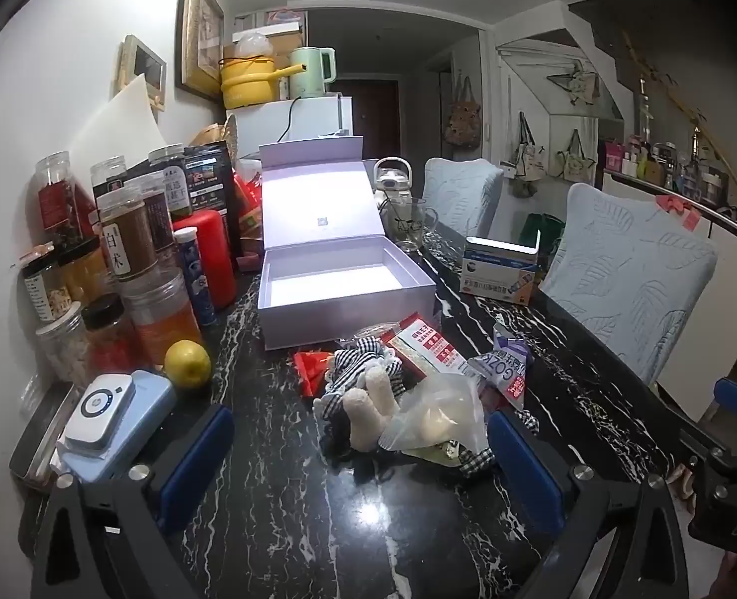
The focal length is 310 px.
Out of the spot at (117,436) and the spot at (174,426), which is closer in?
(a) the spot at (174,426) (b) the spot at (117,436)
(b)
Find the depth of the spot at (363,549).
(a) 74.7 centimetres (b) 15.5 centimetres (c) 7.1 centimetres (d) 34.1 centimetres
(b)
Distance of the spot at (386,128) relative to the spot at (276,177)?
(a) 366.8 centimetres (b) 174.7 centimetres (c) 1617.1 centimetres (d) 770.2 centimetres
(a)
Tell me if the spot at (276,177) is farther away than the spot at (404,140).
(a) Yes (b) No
(b)
